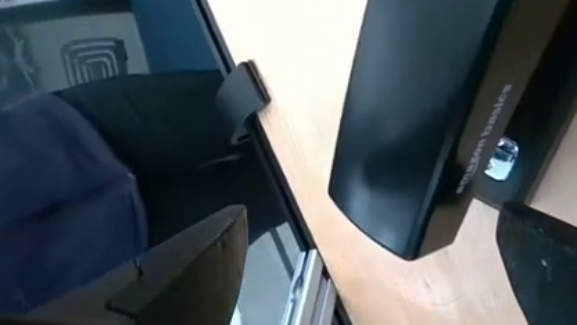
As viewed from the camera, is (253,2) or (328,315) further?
(328,315)

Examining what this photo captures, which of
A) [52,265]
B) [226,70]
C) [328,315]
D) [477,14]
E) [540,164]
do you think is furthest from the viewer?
[52,265]

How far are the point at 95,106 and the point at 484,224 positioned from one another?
0.58 metres

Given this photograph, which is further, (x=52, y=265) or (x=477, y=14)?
(x=52, y=265)

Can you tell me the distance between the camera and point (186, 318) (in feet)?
0.24

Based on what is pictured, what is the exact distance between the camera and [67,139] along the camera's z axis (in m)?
0.59

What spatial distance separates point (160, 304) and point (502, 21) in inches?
2.80

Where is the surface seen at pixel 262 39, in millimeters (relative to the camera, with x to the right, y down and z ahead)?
(-12, -61, 222)

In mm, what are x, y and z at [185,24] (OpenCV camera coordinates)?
(-207, -280, 915)

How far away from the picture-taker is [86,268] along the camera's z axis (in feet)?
1.82

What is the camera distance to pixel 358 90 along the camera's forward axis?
10.2cm

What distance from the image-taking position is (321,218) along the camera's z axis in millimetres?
234

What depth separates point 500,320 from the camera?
0.16 m

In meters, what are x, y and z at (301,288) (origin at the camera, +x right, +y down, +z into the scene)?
(0.008, 0.067, 0.243)

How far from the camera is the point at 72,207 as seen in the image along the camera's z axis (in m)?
0.56

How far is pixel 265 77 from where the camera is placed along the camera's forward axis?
0.23m

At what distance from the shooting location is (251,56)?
0.24 meters

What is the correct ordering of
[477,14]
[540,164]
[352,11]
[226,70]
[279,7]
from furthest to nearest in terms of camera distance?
1. [226,70]
2. [279,7]
3. [352,11]
4. [540,164]
5. [477,14]

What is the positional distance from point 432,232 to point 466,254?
2.72 inches

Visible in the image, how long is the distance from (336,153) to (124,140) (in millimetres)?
550

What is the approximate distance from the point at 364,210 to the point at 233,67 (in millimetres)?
166

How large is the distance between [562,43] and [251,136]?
7.08 inches

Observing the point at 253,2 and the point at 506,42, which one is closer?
the point at 506,42
